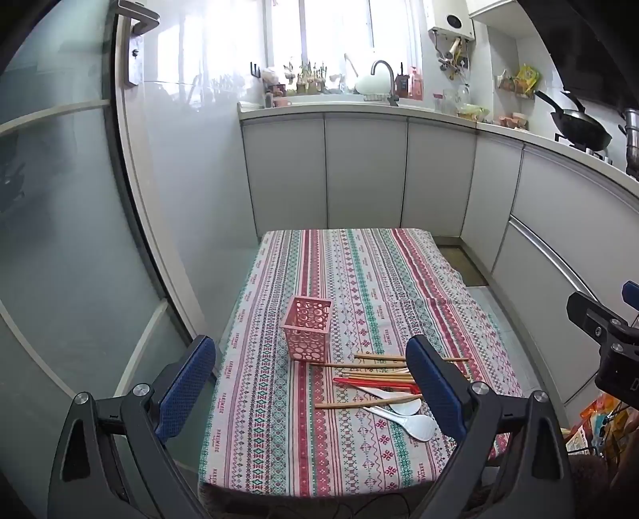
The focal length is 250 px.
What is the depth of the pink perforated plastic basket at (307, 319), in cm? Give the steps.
Actual span ≈ 12.3 cm
Opposite edges: (303, 361), (307, 296)
Span in pixels = √((307 − 303)² + (361 − 296)²) = 65 px
Distance from the camera = focal length × actual span ÷ span in pixels = 250 × 12.3 ÷ 65 = 47.3 cm
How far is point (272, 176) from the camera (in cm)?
118.1
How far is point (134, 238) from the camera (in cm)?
32.6
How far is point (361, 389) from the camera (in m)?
0.389
